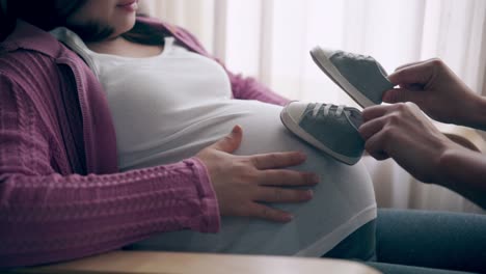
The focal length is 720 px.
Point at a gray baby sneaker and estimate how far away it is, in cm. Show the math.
Location: (326, 129)
Endpoints: (284, 108), (363, 146)
Span in the image = √((363 − 284)² + (146 − 108)²) = 88 px
Actual span ≈ 11.5 cm
Depth = focal length × actual span / span in the image = 720 × 11.5 / 88 = 94.1 cm
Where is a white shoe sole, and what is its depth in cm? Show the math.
Location: (313, 140)
Endpoints: (280, 117), (353, 164)
Span in the image = √((353 − 280)² + (164 − 117)²) = 87 px
Actual span ≈ 11.4 cm
Depth = focal length × actual span / span in the image = 720 × 11.4 / 87 = 94.3 cm
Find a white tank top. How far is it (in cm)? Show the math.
Location: (200, 119)
Endpoints: (54, 32), (347, 235)
Span in the image = √((347 − 54)² + (235 − 32)²) = 356 px
Actual span ≈ 48.4 cm
Depth = focal length × actual span / span in the image = 720 × 48.4 / 356 = 97.9 cm
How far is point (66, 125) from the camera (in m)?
0.925
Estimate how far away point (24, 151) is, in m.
0.832
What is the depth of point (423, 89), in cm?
102.8
